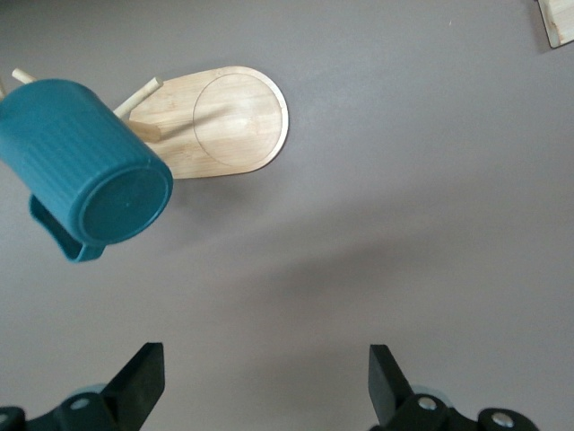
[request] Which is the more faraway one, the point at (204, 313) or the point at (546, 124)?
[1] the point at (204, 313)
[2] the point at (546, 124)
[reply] 1
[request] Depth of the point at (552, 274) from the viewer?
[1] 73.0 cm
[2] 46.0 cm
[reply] 2
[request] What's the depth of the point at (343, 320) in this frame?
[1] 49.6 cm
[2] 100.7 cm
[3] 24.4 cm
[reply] 1
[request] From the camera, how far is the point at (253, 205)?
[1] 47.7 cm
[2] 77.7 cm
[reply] 1
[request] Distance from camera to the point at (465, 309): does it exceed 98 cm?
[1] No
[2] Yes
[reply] 1
